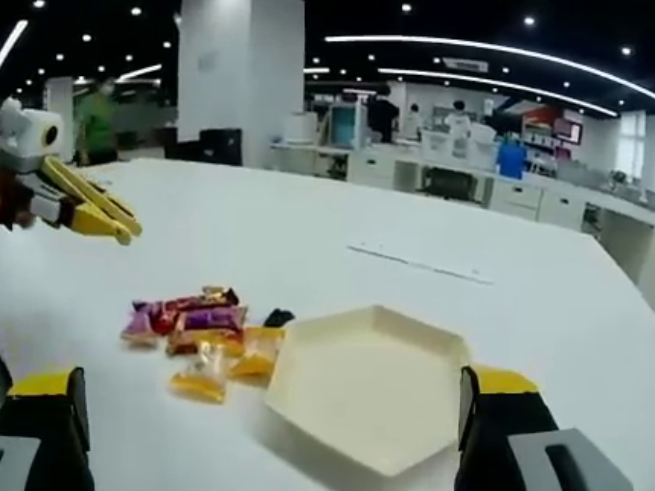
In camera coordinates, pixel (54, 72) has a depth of 365.4 cm.
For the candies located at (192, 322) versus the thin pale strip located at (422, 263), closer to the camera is the candies.
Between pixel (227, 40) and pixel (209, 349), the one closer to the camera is pixel (209, 349).
